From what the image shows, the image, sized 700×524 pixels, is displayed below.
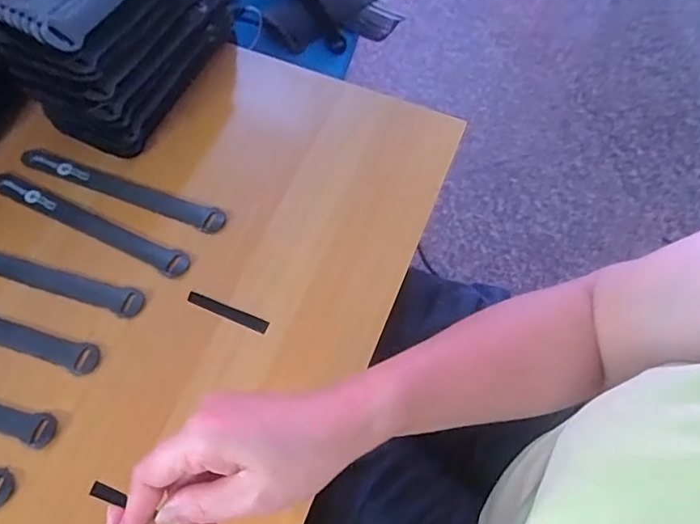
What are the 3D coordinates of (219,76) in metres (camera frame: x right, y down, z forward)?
(-0.139, -0.192, 0.575)

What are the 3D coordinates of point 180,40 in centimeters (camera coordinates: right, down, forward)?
(-16.7, -21.3, 53.7)

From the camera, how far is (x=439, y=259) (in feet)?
3.715

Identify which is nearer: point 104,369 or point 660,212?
point 104,369

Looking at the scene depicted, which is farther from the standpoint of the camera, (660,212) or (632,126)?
(632,126)

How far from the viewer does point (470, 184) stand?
1.275m

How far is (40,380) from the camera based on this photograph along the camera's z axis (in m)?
0.393

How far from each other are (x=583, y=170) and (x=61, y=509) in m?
1.449

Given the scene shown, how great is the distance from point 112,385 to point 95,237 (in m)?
0.140

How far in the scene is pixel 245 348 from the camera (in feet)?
1.395

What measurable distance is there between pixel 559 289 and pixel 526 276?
0.825 meters

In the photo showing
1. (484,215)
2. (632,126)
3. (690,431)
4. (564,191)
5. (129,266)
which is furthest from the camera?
(632,126)

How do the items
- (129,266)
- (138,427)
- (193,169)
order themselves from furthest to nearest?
(193,169), (129,266), (138,427)

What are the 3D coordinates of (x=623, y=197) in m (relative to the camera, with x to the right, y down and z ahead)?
(0.711, -0.159, 1.460)

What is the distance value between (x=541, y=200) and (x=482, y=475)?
101.7 cm

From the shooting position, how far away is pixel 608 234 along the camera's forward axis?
1.335 meters

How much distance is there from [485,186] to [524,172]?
5.96 inches

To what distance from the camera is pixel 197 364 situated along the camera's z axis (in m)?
0.415

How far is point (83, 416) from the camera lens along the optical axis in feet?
1.257

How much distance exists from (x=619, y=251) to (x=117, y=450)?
1245mm

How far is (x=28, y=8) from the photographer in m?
0.421

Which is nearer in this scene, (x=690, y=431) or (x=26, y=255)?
(x=690, y=431)

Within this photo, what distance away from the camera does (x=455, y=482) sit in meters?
0.429
